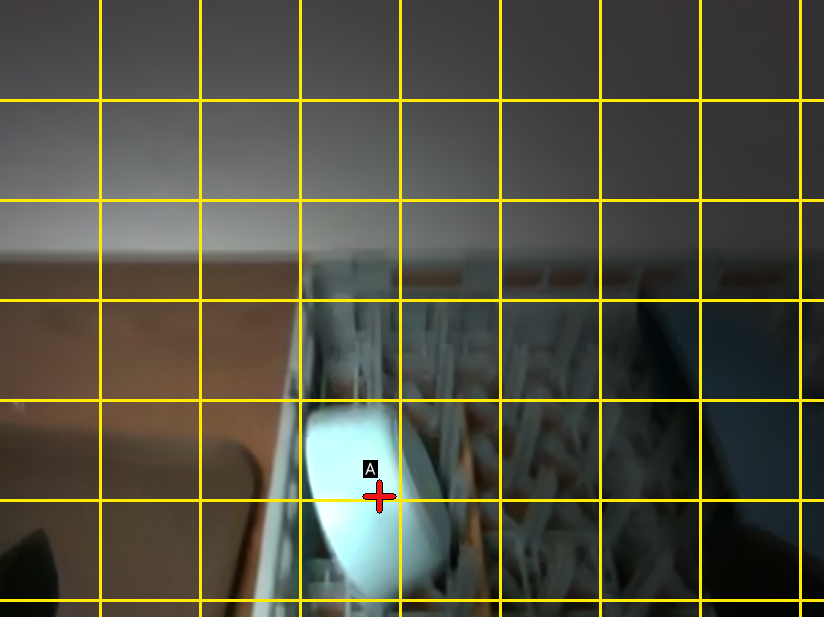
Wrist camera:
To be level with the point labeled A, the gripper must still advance 20 centimeters.
